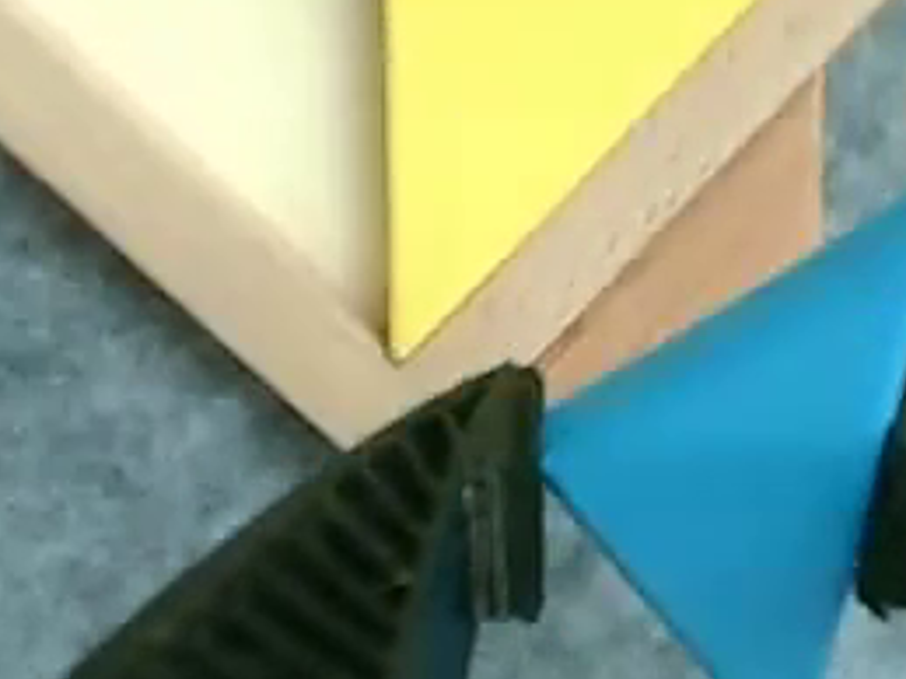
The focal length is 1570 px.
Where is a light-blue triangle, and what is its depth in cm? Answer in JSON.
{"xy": [718, 460], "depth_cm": 11.7}
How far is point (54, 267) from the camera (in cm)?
16.0
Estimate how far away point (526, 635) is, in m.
0.171
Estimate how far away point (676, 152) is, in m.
0.157
